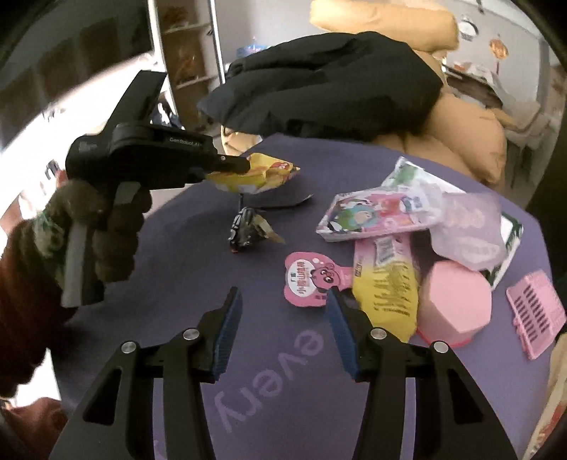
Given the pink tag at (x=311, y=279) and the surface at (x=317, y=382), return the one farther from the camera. the pink tag at (x=311, y=279)
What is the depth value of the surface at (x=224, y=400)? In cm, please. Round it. 11cm
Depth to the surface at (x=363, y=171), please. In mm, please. 279mm
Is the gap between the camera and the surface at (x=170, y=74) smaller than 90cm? nope
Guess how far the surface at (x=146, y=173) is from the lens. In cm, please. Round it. 14cm
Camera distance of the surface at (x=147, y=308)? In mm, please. 168mm
